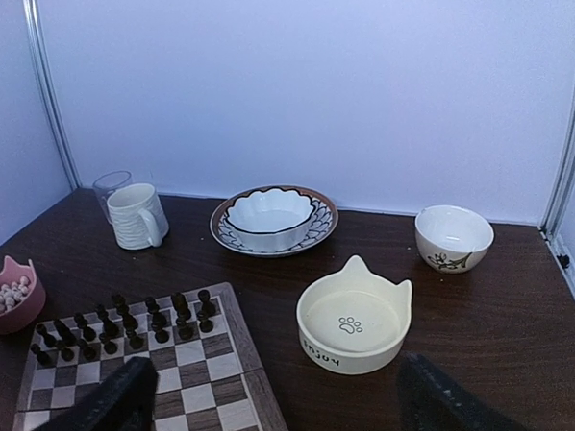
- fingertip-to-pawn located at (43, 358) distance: 36.4 cm
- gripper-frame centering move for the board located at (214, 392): Left: 5.7 cm and down: 18.8 cm
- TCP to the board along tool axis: 11.6 cm
